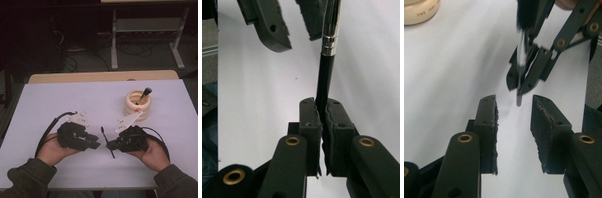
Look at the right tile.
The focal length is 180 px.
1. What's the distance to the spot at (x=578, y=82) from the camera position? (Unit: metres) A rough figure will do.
0.27 metres
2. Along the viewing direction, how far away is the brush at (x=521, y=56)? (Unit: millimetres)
133 millimetres
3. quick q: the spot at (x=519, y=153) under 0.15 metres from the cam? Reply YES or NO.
NO
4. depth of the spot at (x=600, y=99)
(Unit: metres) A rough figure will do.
1.02 metres
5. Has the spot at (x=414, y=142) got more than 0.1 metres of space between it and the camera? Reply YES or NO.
YES
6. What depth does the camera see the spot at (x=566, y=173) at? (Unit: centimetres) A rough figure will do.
8 centimetres
